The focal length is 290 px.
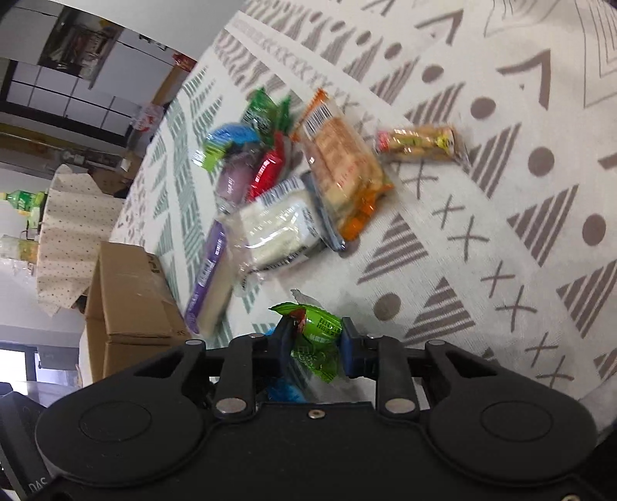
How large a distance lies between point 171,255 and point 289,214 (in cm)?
25.8

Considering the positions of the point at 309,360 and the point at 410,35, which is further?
the point at 410,35

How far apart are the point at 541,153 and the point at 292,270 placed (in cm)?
18.2

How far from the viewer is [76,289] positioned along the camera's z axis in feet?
2.628

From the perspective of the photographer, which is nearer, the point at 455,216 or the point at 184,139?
the point at 455,216

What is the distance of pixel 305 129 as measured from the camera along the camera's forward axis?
0.636 feet

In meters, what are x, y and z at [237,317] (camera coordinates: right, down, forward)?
(-0.069, 0.056, 0.242)

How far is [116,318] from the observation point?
0.234 meters

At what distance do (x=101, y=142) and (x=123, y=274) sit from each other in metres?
3.392

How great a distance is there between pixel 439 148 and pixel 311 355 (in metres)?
0.128

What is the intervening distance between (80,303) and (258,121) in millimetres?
1741

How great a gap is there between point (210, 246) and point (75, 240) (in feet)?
3.024

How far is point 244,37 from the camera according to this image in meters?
0.346

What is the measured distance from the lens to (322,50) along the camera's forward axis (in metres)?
0.235

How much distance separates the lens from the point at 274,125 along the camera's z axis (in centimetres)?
22.5

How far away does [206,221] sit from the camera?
1.008ft

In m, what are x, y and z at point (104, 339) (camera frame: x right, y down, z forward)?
(-0.339, 0.137, 0.353)

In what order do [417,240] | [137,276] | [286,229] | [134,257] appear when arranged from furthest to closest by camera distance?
[134,257] → [137,276] → [286,229] → [417,240]

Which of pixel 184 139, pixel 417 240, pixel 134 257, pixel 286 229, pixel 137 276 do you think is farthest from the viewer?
pixel 184 139

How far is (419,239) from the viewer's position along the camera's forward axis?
155 millimetres

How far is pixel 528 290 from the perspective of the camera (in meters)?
0.115

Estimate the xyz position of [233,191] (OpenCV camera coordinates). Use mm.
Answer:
(-67, -50, 221)

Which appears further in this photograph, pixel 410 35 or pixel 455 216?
pixel 410 35
